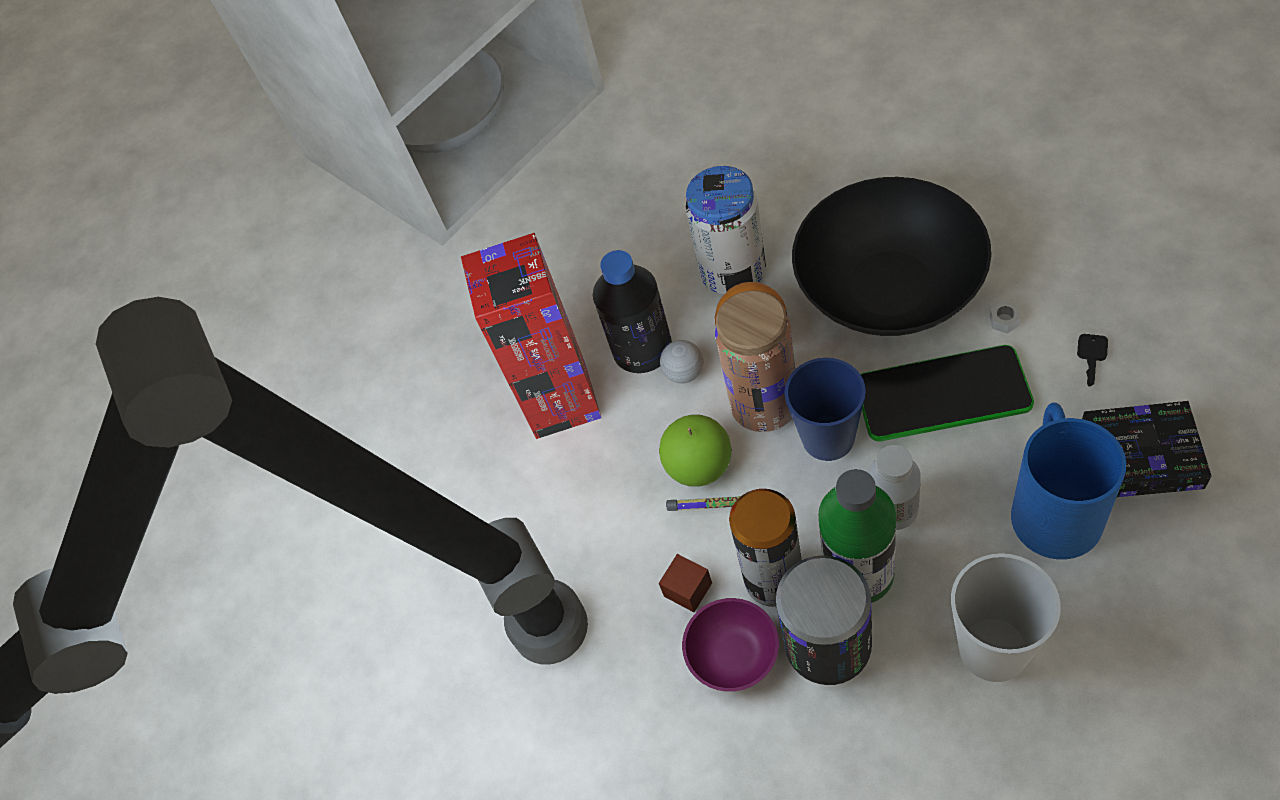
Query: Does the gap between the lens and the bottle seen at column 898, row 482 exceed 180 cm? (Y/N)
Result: N
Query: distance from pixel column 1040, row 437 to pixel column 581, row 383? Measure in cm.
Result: 41.2 cm
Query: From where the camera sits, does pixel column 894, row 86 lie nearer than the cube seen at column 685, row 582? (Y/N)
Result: N
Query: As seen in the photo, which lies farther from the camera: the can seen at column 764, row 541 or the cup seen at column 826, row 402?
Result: the cup
